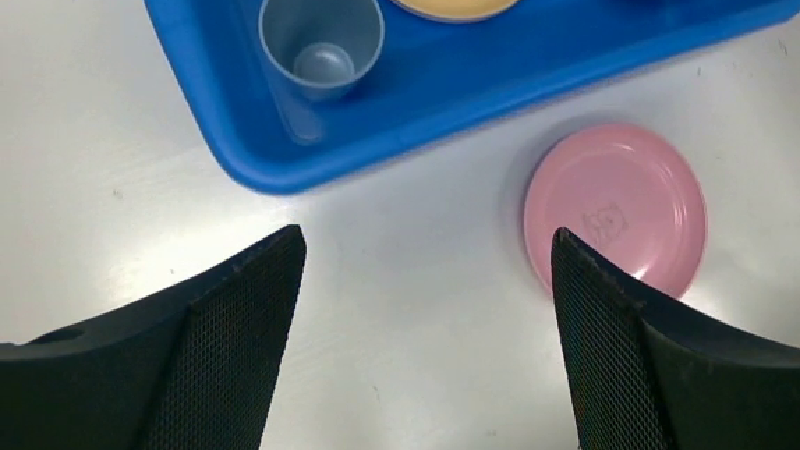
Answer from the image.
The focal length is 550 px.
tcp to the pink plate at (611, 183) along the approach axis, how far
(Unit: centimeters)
26.9 centimetres
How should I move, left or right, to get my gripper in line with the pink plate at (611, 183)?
Right
